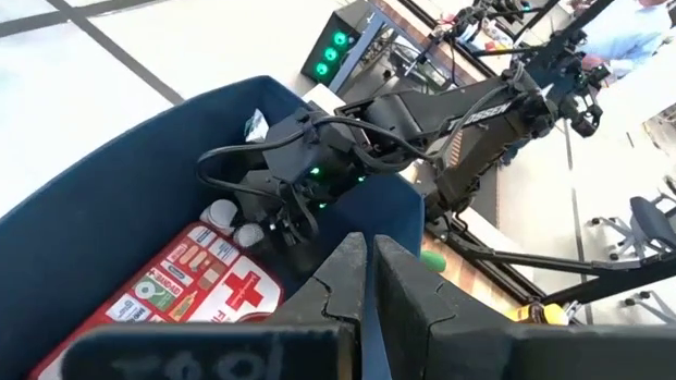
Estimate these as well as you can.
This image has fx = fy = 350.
The distance between the camera and the spot at 566,145 comes out to 458cm.
Depth-wise, of the spot at 635,271 and the spot at 611,160, the nearer is the spot at 635,271.
The depth at the spot at 367,355 is 35cm.
Seen from the camera, of the spot at 594,197 and the spot at 500,59 the further one is the spot at 594,197.
